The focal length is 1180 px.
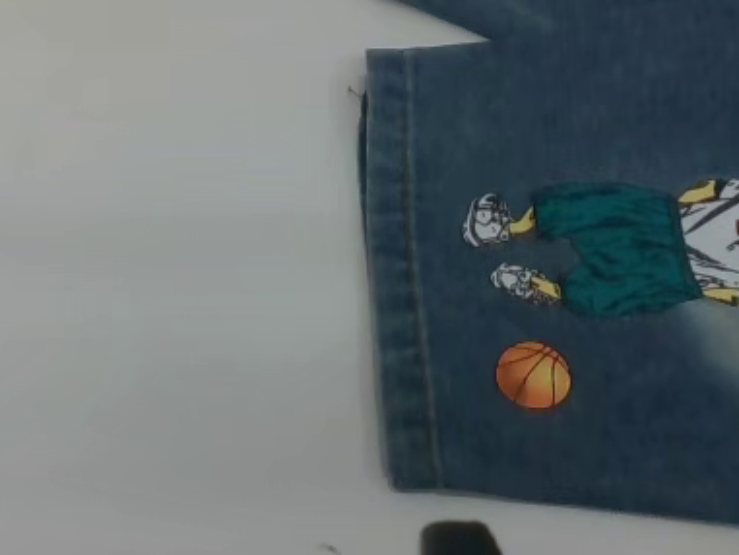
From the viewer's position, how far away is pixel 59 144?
0.529 meters

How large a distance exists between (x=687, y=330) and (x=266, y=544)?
7.13 inches

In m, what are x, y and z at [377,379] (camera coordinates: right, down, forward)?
(0.003, 0.040, 0.462)

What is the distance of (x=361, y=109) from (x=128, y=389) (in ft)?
0.542

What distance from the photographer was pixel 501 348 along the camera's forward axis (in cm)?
46.7

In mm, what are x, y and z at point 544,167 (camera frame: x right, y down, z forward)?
(73, -46, 507)

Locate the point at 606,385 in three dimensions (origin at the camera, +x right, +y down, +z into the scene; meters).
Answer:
(0.089, 0.041, 0.454)

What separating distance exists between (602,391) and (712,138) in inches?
5.03

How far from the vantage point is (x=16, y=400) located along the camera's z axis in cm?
46.4

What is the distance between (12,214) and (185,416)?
5.03 inches

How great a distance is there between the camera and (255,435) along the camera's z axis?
1.479 ft

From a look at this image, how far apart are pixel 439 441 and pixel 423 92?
167mm

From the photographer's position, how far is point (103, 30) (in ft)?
1.854

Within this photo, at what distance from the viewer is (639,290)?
0.478m

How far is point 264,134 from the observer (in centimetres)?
52.9

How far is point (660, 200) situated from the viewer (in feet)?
1.637

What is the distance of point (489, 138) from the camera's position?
515mm

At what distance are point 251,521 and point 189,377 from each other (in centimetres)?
6.6
